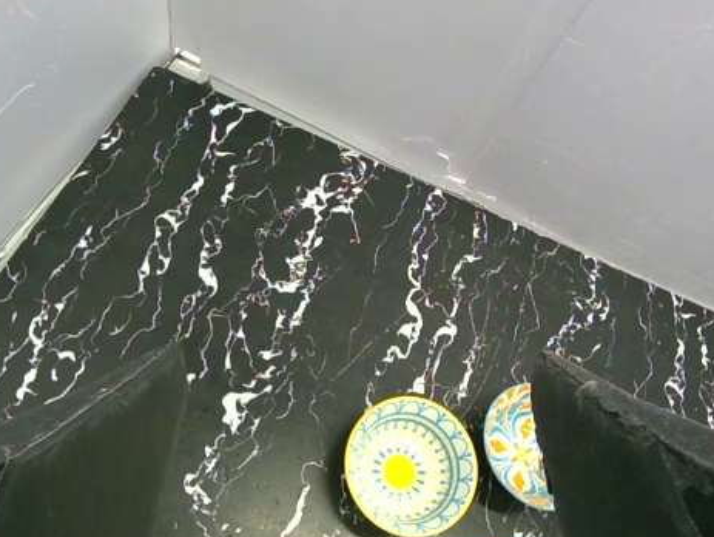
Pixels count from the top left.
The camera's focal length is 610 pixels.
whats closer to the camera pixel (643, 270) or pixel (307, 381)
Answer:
Pixel (307, 381), by the look of it.
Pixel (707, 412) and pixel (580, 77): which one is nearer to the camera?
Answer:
Pixel (580, 77) is in front.
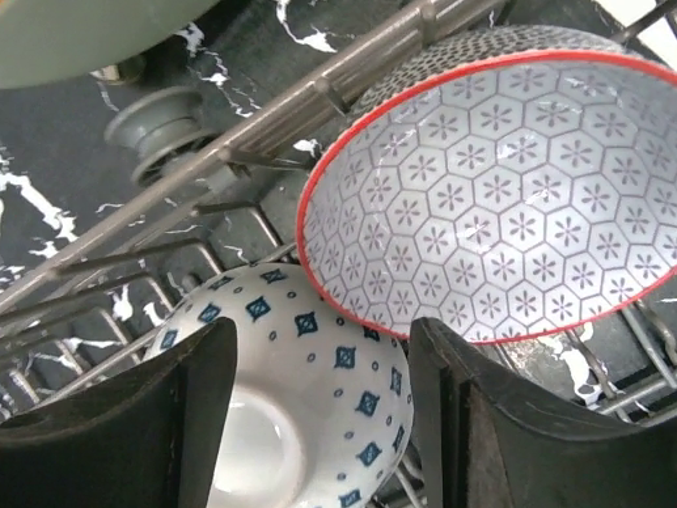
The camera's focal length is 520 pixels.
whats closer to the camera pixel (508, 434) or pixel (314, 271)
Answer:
Pixel (508, 434), by the look of it.
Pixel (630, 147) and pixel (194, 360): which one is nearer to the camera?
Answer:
Pixel (194, 360) is in front.
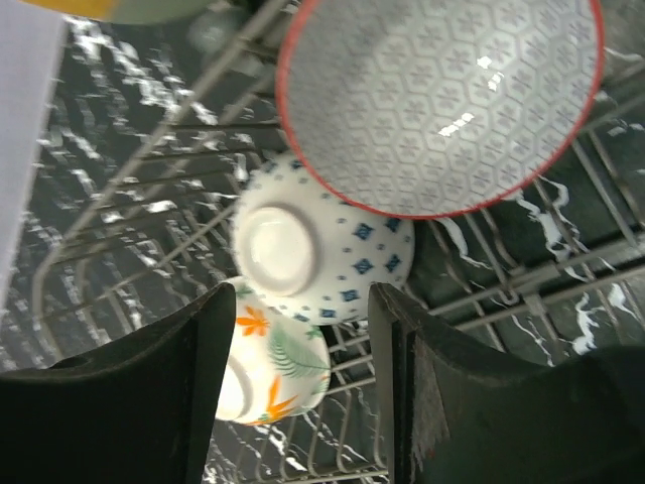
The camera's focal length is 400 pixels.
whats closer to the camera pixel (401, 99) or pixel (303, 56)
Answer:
Pixel (303, 56), by the look of it.
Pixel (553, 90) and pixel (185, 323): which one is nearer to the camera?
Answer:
Pixel (185, 323) is in front.
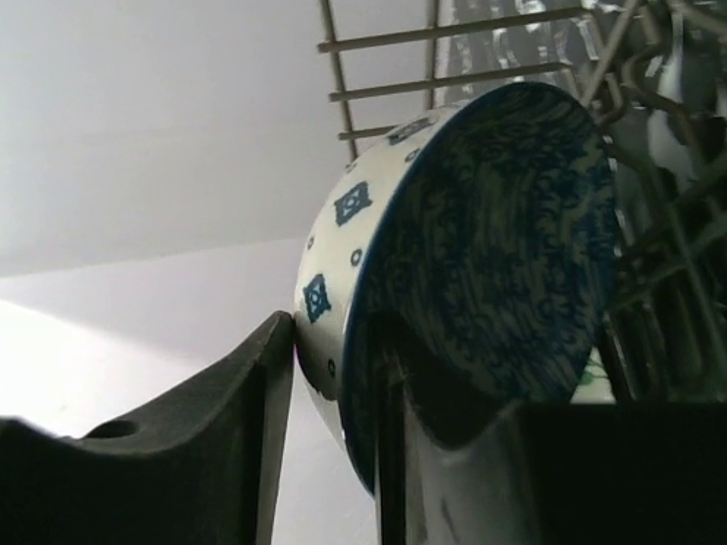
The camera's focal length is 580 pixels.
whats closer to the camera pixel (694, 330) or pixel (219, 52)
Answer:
Pixel (694, 330), by the look of it.
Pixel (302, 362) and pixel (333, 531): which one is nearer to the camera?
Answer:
Pixel (302, 362) is in front.
